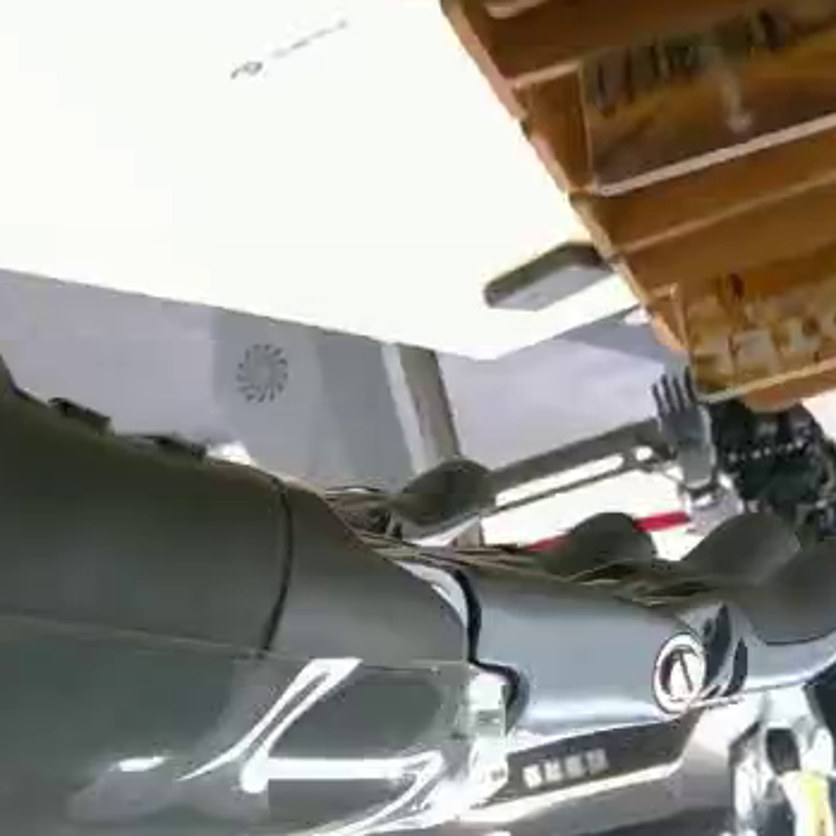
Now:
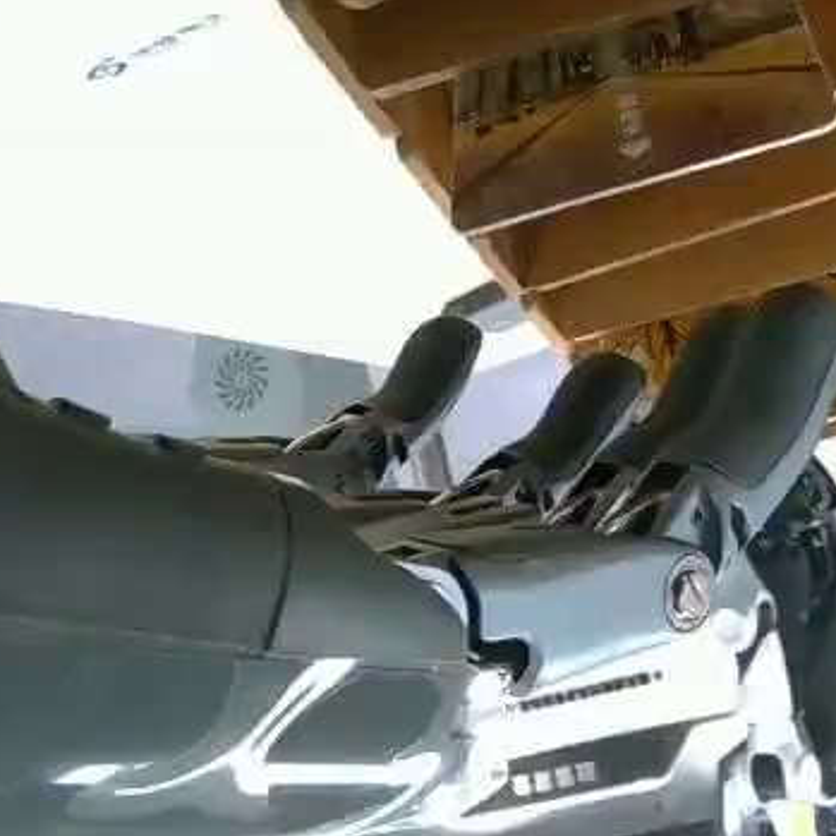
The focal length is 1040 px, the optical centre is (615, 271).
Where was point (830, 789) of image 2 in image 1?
out of view
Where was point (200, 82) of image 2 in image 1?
[317, 80]
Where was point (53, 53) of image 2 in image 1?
[205, 58]
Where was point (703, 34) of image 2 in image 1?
[782, 30]
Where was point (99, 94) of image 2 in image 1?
[233, 93]
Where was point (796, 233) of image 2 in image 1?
out of view
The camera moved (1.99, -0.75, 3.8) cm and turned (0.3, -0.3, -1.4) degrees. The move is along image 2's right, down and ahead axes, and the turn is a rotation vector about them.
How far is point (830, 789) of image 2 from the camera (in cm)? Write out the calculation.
Match in image 1: out of view, so can't triangulate
Estimated depth ≈ 194.8 cm
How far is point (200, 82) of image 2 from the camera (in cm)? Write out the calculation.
Match in image 1: (317, 80)
Lens distortion: small
Corrected for the turn = (317, 80) rotated by (-0.3, 0.3, 1.4) degrees = (328, 79)
Parallax in x = 328 - 200 = 128 px
Pixels from centre = 328 - 615 = -287 px
Depth = (focal length * move right - pixels from centre * move ahead) / parallax = (1040 * 1.99 - (-287) * 3.8) / 128 = (2069.6 - (-1090.6)) / 128 = 3160.2 / 128 = 24.7 cm
